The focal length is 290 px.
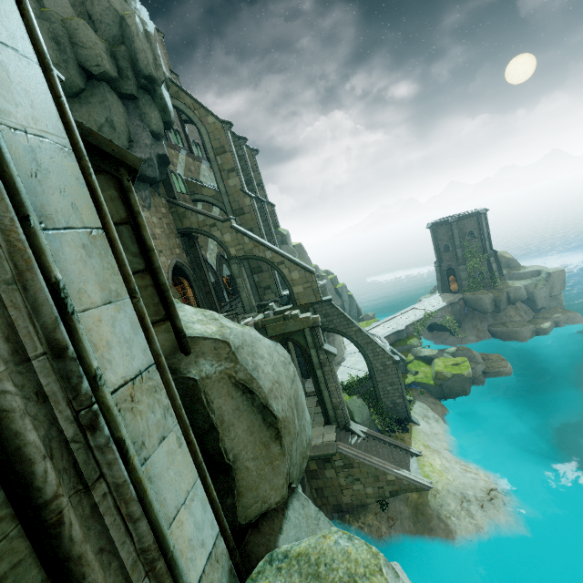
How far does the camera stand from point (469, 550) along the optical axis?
1514cm

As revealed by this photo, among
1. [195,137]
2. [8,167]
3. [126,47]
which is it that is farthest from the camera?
[195,137]

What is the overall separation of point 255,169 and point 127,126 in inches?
667

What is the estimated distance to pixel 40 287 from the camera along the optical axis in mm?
1433

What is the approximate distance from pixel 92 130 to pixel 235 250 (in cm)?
2019

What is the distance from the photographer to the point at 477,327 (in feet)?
118

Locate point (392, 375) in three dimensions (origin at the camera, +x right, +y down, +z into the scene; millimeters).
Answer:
(7775, 6508, 22516)

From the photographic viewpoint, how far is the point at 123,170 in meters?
2.62

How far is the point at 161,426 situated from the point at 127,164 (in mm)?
2218

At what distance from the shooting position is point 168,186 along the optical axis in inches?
883

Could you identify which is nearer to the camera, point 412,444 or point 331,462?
point 331,462

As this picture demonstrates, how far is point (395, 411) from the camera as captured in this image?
23.1 metres

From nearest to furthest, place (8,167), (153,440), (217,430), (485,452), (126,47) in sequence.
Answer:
(8,167) → (153,440) → (217,430) → (126,47) → (485,452)

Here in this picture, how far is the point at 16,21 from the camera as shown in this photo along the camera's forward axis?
1679 millimetres

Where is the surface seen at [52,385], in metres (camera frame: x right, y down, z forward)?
(-1.18, 0.47, 1.44)

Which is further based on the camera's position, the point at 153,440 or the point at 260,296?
the point at 260,296

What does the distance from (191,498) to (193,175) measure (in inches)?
1197

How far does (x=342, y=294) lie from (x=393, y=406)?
59.9 ft

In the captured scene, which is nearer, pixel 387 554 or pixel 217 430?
pixel 217 430

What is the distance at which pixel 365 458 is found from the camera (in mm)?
17531

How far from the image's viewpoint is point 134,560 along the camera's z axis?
5.32 feet

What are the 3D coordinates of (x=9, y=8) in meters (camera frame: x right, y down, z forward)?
(-1.60, -1.60, 1.65)

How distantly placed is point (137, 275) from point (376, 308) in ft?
251
